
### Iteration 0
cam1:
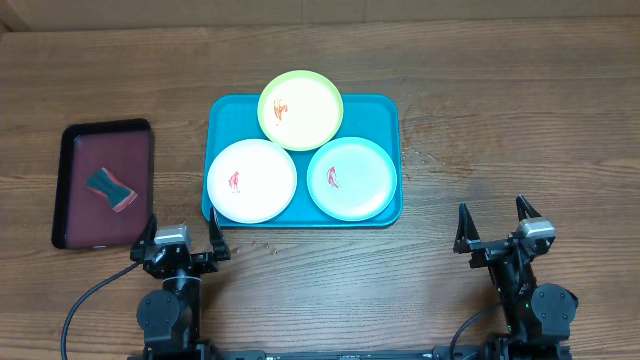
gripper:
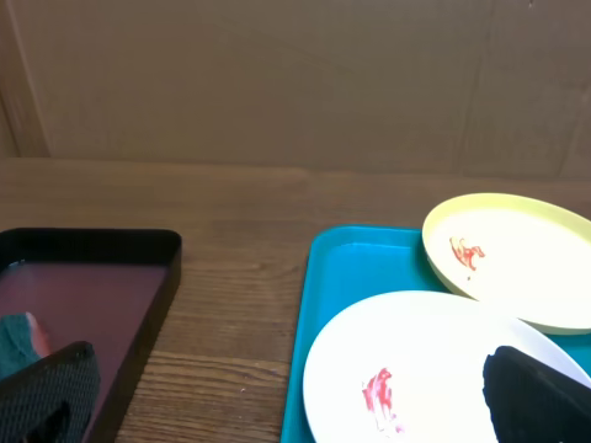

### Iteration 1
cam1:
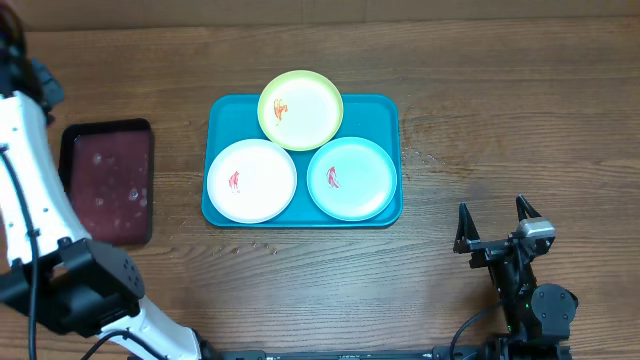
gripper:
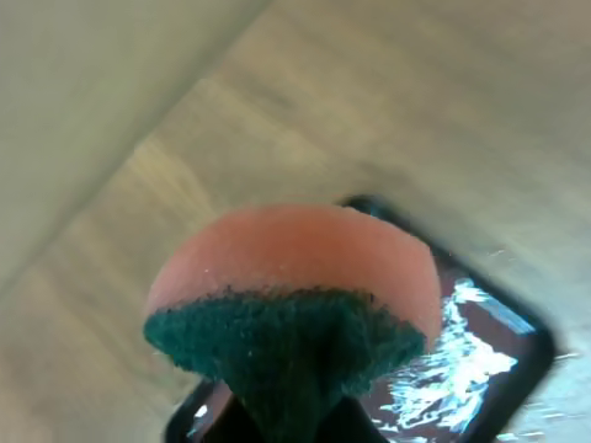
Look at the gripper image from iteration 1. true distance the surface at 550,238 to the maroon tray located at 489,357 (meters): 0.113
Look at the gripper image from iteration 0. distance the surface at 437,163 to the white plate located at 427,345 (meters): 0.366
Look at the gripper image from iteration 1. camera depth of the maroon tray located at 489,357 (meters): 0.321
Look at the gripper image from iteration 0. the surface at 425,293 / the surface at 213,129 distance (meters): 0.428
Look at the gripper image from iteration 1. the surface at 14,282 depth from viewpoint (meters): 0.427
